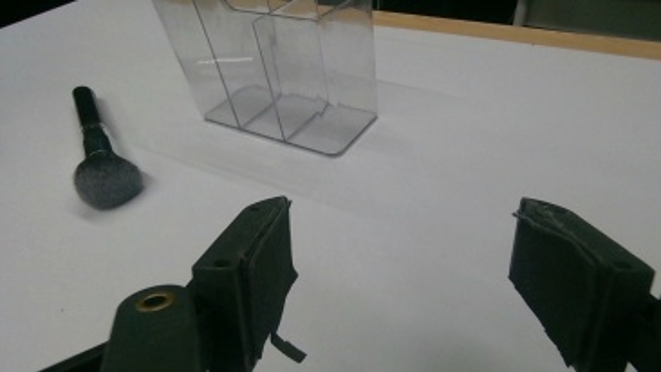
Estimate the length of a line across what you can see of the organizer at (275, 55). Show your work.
Real size ≈ 13.2 cm
Edge pixels: (186, 77), (374, 77)
Size in the image = 374 - 186 = 188 px
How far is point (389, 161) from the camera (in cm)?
25.1
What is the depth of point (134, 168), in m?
0.240
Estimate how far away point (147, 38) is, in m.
0.425
